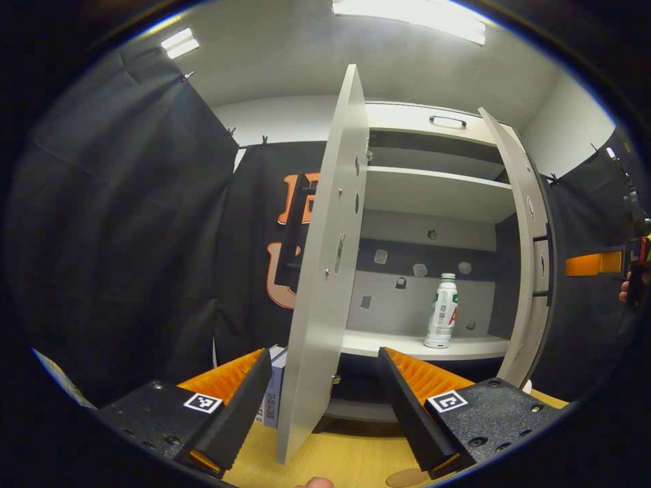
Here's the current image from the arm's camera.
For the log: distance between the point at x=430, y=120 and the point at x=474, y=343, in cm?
72.3 centimeters.

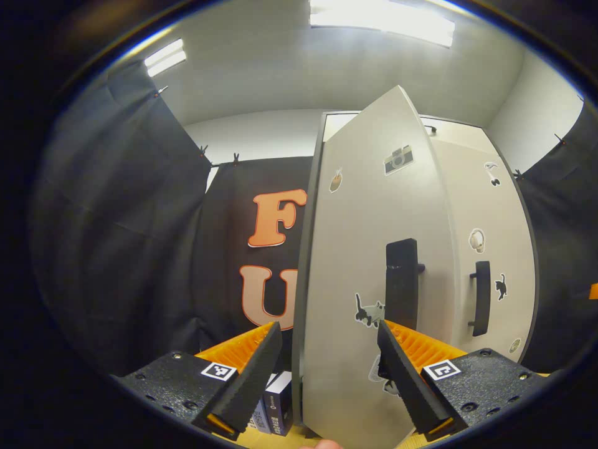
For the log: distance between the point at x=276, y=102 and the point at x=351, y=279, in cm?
235.9 centimeters.

